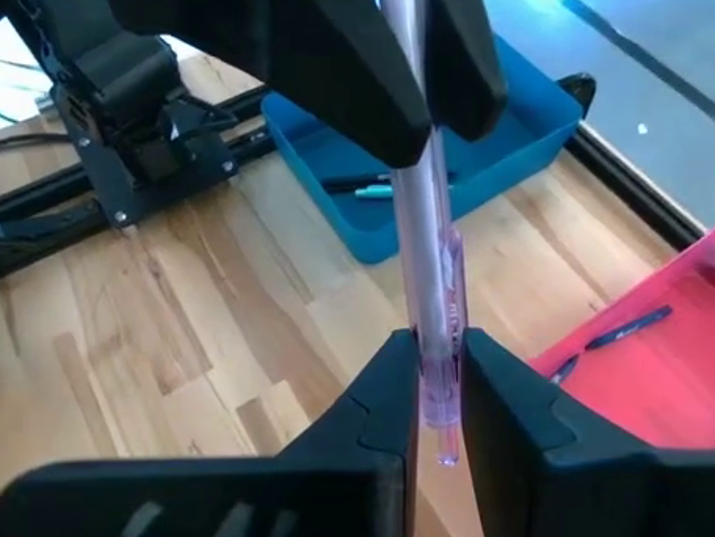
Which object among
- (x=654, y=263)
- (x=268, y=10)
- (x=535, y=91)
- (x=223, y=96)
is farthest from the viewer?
(x=223, y=96)

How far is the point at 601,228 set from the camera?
18.81 inches

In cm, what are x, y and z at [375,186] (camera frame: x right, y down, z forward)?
(1.9, -8.1, 50.4)

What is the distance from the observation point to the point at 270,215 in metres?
0.501

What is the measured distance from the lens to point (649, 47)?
1.946 meters

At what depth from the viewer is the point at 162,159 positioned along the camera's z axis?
18.62 inches

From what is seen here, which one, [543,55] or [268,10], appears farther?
[543,55]

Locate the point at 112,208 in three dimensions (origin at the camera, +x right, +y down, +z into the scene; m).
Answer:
(-0.223, -0.055, 0.480)

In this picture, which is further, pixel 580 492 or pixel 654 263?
pixel 654 263

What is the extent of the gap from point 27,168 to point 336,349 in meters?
0.377

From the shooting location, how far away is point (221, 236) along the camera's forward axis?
1.613ft

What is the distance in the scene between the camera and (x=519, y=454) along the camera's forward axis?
0.067m

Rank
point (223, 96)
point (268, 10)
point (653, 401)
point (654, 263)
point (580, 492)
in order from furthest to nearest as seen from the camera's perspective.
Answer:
point (223, 96) → point (654, 263) → point (653, 401) → point (268, 10) → point (580, 492)

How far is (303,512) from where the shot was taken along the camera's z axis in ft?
0.122

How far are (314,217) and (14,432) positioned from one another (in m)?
0.296

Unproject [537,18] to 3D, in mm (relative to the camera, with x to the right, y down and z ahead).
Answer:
(752, -1047, 2068)

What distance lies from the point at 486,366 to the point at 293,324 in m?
0.367

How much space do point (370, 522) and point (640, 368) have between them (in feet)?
1.449

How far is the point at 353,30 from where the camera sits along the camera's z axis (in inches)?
3.09

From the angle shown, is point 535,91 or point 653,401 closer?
point 653,401

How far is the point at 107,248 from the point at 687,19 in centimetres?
245.6

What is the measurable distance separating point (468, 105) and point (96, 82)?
0.373m

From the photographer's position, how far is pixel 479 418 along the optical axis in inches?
3.38
